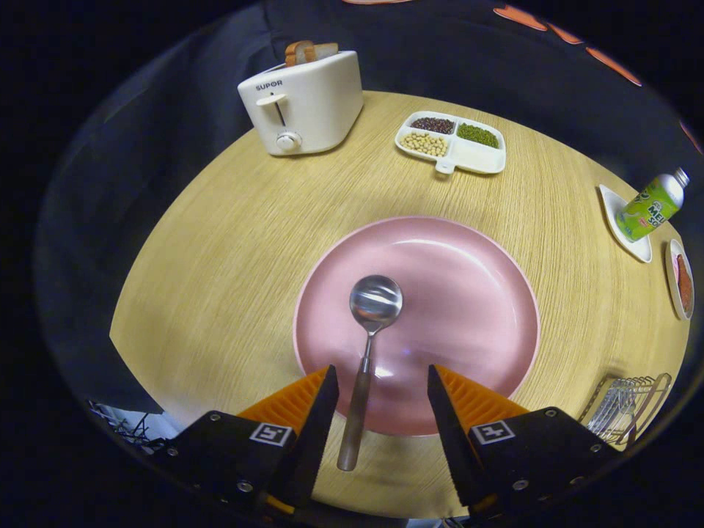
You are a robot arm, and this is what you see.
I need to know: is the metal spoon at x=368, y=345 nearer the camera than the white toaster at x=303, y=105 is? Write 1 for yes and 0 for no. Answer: 1
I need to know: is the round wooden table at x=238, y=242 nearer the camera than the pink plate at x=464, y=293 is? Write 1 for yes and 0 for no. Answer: 0
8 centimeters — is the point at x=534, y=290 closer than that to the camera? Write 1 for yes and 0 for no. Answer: 0
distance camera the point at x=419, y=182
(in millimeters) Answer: 273 millimeters
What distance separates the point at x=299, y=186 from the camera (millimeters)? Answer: 293 millimeters
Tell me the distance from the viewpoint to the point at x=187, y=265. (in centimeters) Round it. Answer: 27 centimeters
